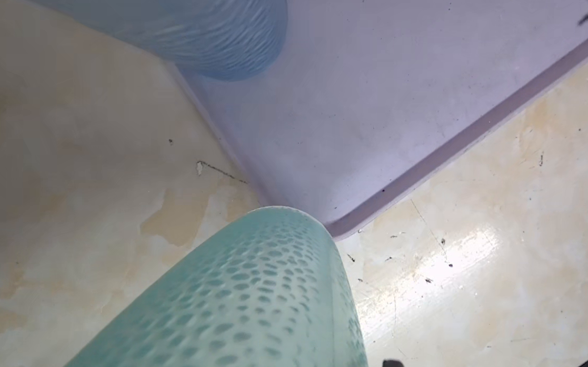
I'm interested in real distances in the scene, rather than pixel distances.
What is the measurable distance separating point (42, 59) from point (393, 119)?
0.198 m

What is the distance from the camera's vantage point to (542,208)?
0.664 feet

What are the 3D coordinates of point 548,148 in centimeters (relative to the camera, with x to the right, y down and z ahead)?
(16.3, -2.1, 19.9)

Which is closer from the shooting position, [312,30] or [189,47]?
[189,47]

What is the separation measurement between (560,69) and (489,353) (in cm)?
17.8

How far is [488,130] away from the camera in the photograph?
0.189 metres

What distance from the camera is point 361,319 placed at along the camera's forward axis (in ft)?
0.721

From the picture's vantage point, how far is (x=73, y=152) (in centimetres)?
23.0

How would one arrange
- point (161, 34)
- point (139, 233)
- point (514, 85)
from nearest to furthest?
point (161, 34), point (514, 85), point (139, 233)

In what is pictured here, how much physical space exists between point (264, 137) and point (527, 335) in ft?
0.687

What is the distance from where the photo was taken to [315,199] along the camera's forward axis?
213 millimetres

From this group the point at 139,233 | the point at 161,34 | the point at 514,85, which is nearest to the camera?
the point at 161,34

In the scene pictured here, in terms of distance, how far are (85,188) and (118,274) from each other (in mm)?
50

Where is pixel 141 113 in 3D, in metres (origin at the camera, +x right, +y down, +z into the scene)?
(-0.083, -0.038, 0.224)

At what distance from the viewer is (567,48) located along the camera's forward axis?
19.1cm

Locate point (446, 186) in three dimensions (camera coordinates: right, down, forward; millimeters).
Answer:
(96, 2, 208)

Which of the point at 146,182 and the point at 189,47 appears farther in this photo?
the point at 146,182

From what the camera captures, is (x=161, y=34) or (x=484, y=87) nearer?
(x=161, y=34)

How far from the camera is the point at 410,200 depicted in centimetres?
21.1

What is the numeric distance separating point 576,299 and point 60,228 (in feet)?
1.061

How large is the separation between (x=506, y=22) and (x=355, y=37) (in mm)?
93

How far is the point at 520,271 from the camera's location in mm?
207

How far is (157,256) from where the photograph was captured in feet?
0.754
